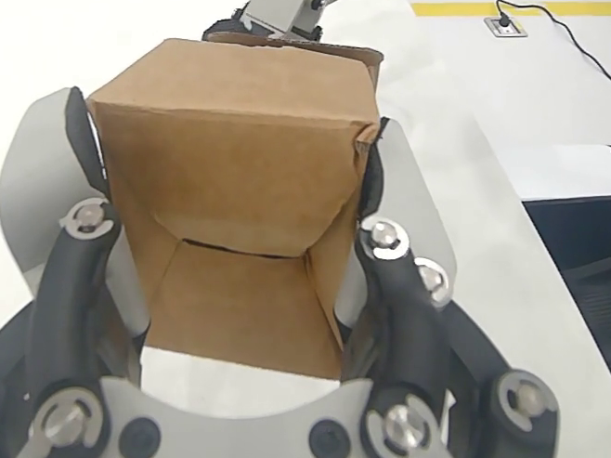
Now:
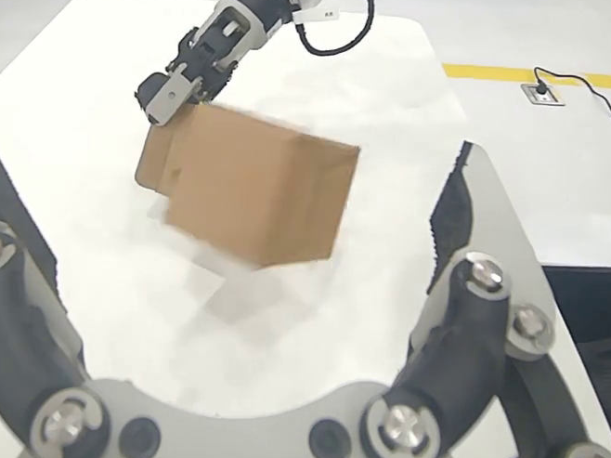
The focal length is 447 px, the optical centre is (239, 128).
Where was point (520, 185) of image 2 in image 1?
[489, 119]
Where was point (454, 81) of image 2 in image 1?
[422, 20]
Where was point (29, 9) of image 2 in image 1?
out of view
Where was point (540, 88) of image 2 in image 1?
[503, 21]
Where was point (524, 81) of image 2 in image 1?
[487, 14]
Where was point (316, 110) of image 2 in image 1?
hidden
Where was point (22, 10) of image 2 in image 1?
out of view
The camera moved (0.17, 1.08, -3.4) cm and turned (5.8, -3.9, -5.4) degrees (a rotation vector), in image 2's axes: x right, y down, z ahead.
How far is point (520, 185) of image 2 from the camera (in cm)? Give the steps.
Same point in image 1: (489, 119)
Lens distortion: too large to triangulate
Depth by eye: about 128.2 cm
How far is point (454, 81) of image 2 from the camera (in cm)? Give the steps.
Same point in image 1: (422, 20)
Lens distortion: small
With the camera's turn undone = (422, 20) rotated by (-5.8, 3.9, 5.4) degrees = (462, 83)
Shift in x = 462 - 454 = 8 px, too small to triangulate
Depth by eye: about 170.7 cm
